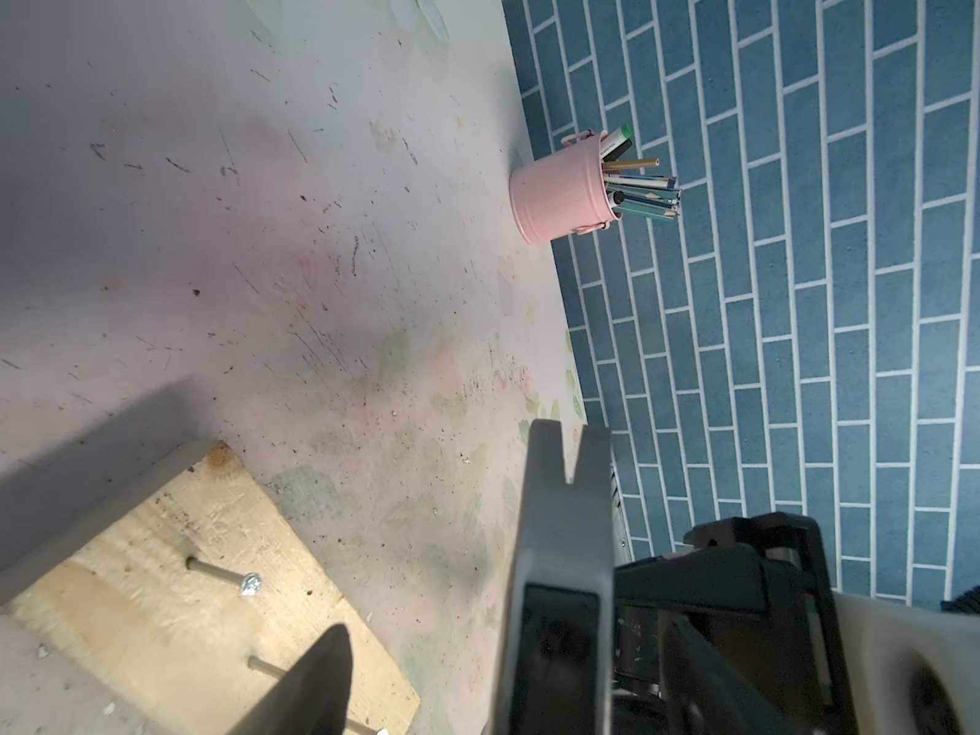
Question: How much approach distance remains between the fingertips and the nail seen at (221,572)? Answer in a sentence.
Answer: The axial distance from the jaws to the nail seen at (221,572) is 5.9 cm.

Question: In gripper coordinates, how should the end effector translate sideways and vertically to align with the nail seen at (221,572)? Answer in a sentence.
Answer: The in-plane displacement from the gripper axis to the nail seen at (221,572) amounts to 11.8 cm to the left and 5.0 cm down.

